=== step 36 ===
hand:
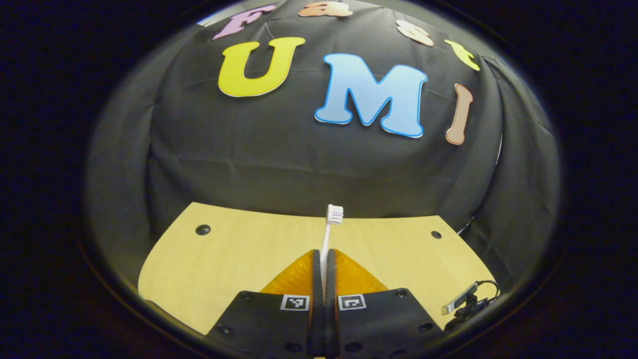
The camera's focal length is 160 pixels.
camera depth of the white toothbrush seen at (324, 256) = 0.131 m
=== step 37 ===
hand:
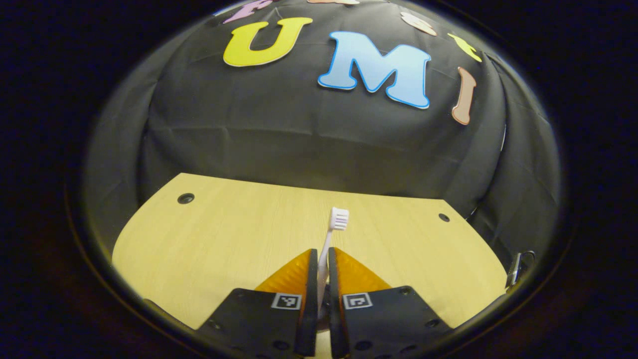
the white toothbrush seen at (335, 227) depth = 0.145 m
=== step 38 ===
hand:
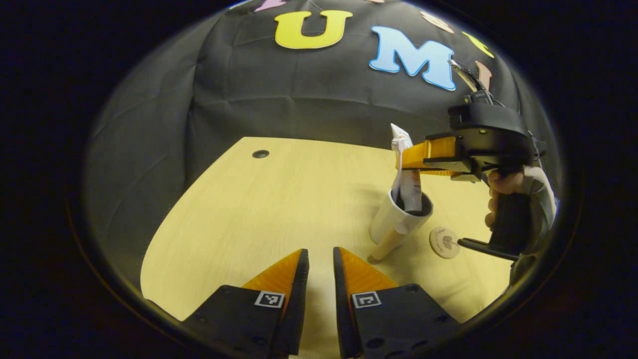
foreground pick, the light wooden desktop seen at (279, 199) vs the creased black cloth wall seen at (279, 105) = The light wooden desktop
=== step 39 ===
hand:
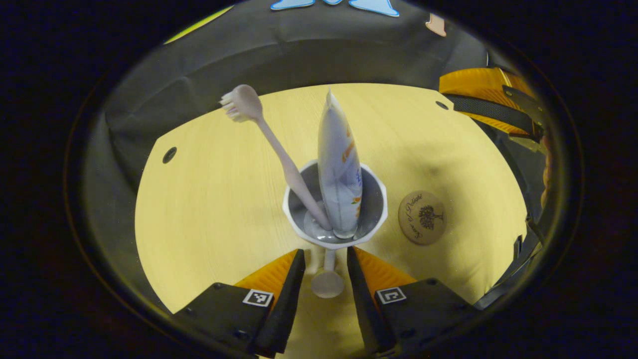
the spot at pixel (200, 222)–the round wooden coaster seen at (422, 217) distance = 0.378 m
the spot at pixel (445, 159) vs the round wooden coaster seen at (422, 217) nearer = The round wooden coaster seen at (422, 217)
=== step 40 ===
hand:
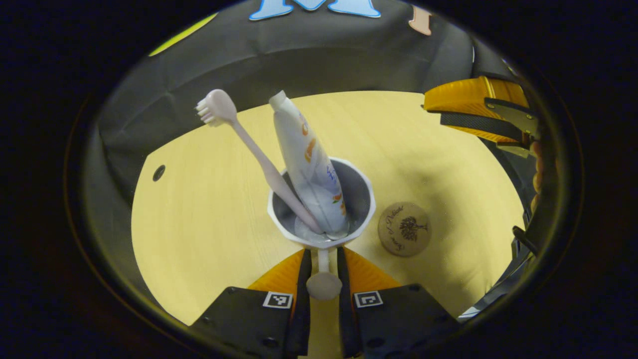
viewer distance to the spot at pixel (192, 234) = 0.206 m
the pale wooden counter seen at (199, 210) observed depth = 0.235 m
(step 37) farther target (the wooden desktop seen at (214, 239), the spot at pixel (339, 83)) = The spot at pixel (339, 83)
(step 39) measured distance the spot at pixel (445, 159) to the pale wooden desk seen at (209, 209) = 0.502 m
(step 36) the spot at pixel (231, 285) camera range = 0.264 m
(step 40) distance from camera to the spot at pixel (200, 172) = 0.284 m
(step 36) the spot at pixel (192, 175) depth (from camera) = 0.560 m
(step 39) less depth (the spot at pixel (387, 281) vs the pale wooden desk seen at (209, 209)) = The spot at pixel (387, 281)
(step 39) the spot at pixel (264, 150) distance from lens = 0.290 m
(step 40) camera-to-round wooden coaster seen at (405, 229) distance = 0.224 m
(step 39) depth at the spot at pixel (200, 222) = 0.212 m
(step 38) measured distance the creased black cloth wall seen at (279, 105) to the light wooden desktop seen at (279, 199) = 0.498 m
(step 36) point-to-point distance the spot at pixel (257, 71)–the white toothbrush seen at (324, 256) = 0.604 m
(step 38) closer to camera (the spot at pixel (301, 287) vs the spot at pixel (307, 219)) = The spot at pixel (301, 287)
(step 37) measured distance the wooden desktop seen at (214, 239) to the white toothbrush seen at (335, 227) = 0.284 m
